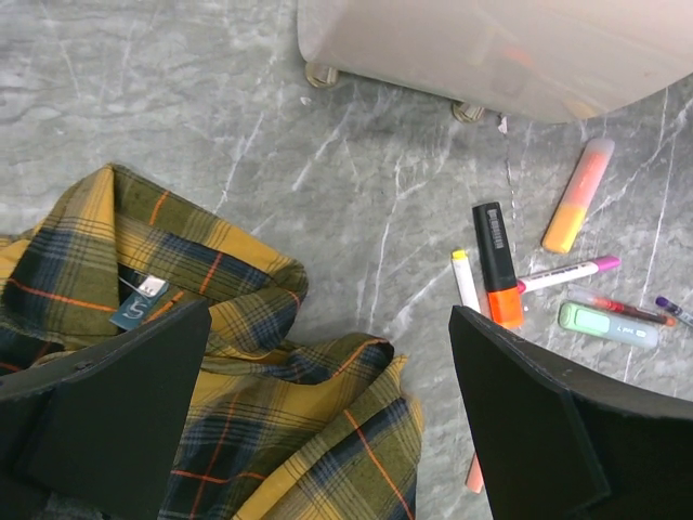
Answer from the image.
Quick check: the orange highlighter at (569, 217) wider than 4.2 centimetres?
no
